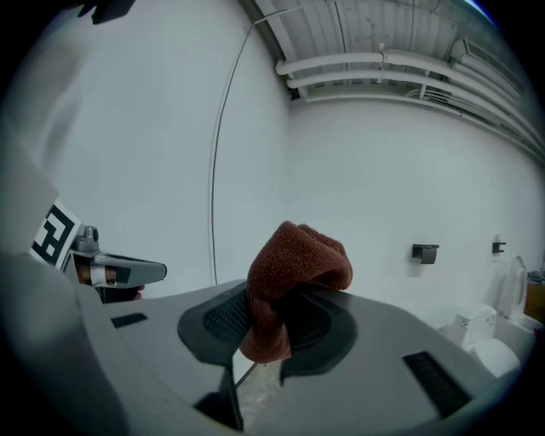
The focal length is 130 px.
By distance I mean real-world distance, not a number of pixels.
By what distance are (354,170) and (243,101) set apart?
0.919m

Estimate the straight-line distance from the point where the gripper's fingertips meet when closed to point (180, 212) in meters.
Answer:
0.364

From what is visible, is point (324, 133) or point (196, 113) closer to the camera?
point (196, 113)

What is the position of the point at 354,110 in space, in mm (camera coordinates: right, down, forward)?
(808, -1066, 922)

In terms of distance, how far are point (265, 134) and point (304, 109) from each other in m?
0.837

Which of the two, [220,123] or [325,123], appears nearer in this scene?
[220,123]

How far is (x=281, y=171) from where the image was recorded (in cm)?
103.0

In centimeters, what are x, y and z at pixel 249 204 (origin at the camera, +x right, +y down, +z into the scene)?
(-12.6, -6.7, 66.3)

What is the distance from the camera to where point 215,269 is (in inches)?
18.42

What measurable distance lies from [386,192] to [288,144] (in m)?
0.965

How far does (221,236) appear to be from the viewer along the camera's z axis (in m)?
0.498

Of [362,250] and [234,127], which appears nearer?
[234,127]

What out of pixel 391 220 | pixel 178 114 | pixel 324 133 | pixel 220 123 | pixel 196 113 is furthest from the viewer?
pixel 324 133

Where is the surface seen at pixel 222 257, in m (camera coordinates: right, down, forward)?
(-0.210, 0.167, 0.502)

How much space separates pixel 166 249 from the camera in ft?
0.978

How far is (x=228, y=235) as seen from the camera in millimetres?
534

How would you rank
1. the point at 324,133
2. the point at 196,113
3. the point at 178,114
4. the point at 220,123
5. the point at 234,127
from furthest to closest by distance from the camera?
the point at 324,133
the point at 234,127
the point at 220,123
the point at 196,113
the point at 178,114

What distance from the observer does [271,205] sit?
0.893 m

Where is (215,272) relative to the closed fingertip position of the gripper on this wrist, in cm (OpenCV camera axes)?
(-22.4, 16.7, 35.6)

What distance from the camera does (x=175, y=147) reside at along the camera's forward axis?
299 mm

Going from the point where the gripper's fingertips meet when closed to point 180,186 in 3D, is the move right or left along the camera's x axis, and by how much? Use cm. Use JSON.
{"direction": "left", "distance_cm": 27.2}

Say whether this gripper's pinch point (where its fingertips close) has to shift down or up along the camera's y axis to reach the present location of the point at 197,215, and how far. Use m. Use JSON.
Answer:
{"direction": "up", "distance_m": 0.059}

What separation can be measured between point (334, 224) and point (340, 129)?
877 millimetres

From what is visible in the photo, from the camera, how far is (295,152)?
3.680ft

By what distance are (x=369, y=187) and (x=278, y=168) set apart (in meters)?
0.727

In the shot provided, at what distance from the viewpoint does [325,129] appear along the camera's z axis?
3.365 feet

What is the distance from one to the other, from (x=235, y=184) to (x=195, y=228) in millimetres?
269
